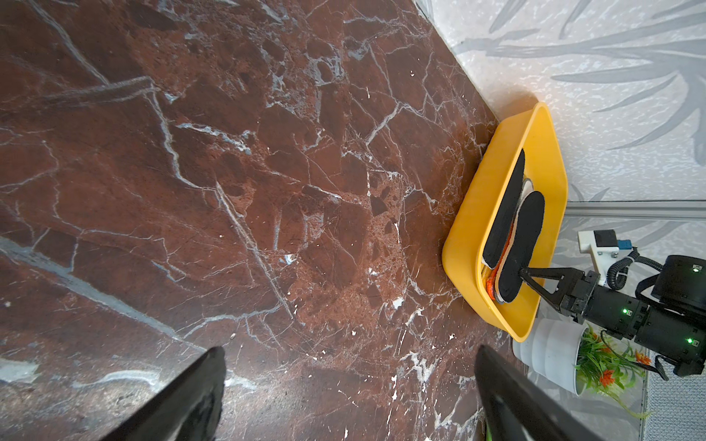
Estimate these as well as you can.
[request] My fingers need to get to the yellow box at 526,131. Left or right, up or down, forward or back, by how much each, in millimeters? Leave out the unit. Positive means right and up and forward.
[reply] +276, +28, +346
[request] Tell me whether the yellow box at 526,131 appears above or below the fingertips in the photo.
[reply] above
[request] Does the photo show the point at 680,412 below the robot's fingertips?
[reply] yes
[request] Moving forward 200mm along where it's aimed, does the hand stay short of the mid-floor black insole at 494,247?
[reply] yes
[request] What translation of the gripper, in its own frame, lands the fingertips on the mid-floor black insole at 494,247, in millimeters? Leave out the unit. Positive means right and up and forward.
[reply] +238, -138, +287
